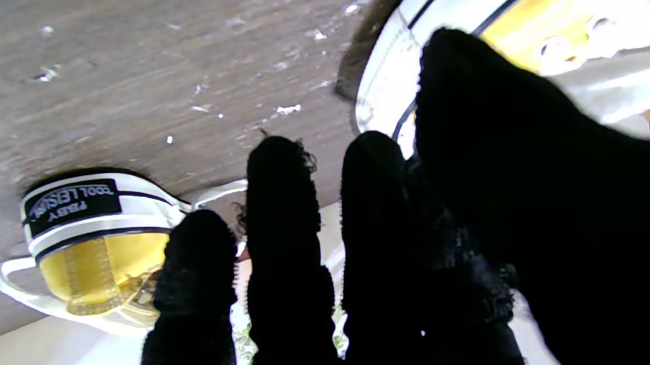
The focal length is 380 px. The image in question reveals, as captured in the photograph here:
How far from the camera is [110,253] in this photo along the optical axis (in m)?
0.188

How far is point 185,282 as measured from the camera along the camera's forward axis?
0.314 ft

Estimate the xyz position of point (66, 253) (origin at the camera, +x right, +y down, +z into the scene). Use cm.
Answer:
(-12.0, 3.4, 18.4)

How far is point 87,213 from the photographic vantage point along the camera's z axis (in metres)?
0.185

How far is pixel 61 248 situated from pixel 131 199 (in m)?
0.037

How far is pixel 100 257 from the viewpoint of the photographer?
18.6 cm

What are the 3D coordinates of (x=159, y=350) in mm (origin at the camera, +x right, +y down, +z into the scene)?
(-39, 40, 90)

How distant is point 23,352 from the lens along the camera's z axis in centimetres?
49.9

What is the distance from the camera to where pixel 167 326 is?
93mm

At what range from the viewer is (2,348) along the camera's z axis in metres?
0.499

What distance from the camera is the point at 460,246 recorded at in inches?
3.63

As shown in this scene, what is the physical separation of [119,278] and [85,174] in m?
0.053

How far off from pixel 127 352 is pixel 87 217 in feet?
1.334

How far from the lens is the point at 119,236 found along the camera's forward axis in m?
0.190

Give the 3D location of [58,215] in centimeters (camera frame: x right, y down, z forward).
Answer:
(-12.3, 1.6, 18.5)

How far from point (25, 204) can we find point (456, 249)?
20.6 centimetres

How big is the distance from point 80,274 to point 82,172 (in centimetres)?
4.9
